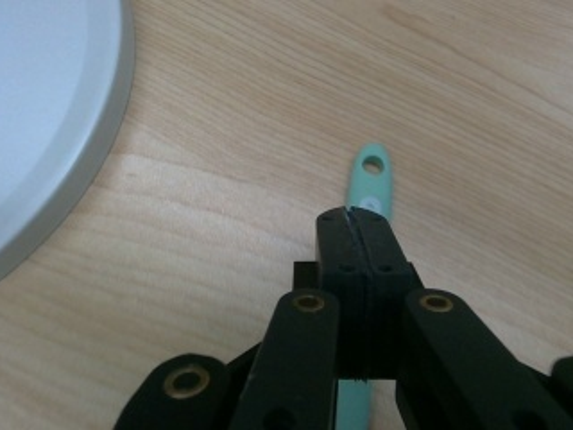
From the lens, the white stand at [17, 135] is about 0.135 meters away.
The table at [516, 135] appears at a camera distance of 0.141 meters.
The spot at [273, 303] and the white stand at [17, 135] are 0.102 meters apart.
Looking through the camera, the spot at [171, 309] is about 0.128 meters away.
From the camera's viewpoint, the closer of the spot at [339, 264] and the mint-green handle at [369, 183] is the spot at [339, 264].
The spot at [380, 160] sits 0.138 meters from the camera.
From the look of it, the spot at [273, 303] is 0.127 meters from the camera.
